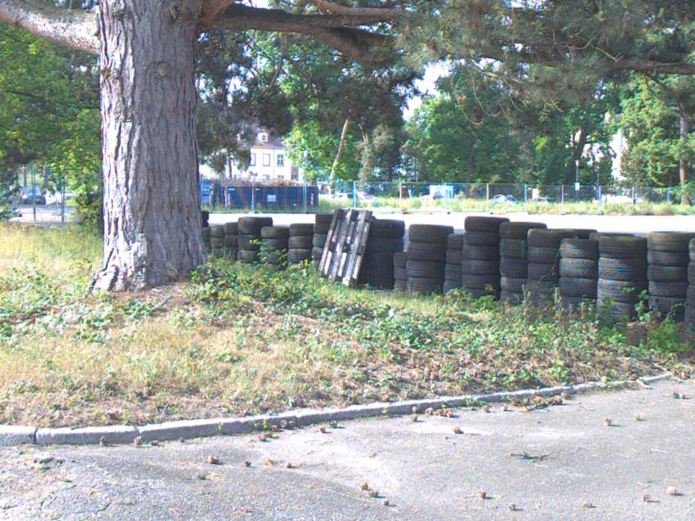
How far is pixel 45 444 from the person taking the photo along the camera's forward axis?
22.4ft

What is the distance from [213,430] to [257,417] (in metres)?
0.36

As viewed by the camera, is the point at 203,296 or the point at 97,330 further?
the point at 203,296

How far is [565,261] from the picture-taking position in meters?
14.2

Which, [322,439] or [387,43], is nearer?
[322,439]

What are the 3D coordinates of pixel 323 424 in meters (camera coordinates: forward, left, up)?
(7.62, 0.15, -1.02)

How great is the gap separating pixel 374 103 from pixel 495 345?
27.5 feet

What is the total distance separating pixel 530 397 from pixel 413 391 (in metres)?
0.93

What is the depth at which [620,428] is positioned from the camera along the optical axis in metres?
7.63

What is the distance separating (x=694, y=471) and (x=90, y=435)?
3480mm

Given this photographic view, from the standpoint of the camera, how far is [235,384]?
797cm

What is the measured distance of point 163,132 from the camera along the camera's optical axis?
35.4ft

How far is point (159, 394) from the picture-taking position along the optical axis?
25.2 feet

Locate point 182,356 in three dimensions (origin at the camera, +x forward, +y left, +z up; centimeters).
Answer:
(852, 121, -66)

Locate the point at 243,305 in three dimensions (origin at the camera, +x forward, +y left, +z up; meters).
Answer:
(10.26, 0.92, -0.37)

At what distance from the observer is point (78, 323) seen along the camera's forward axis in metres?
9.88

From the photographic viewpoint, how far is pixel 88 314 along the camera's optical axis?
31.6 ft

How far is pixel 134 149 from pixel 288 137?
7.90 m

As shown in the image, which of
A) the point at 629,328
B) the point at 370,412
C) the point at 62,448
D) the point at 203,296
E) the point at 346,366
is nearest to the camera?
the point at 62,448

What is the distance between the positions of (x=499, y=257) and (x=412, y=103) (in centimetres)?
264

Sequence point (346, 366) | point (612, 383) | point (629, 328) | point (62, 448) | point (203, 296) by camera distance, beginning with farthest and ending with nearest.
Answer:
point (629, 328), point (203, 296), point (612, 383), point (346, 366), point (62, 448)

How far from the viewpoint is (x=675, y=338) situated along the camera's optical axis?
36.1ft
